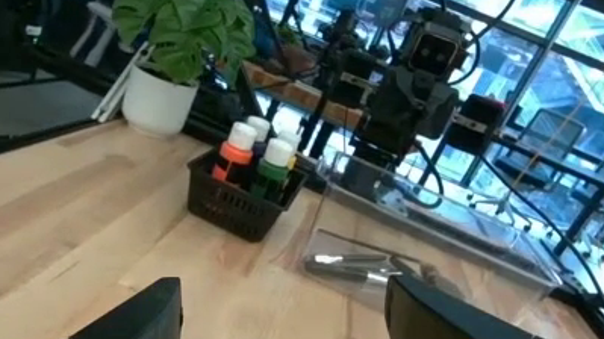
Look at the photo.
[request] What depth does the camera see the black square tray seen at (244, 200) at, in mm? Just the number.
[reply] 495
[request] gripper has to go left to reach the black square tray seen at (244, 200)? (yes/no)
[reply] yes
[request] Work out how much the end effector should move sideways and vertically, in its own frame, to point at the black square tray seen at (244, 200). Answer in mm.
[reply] left: 16, down: 102
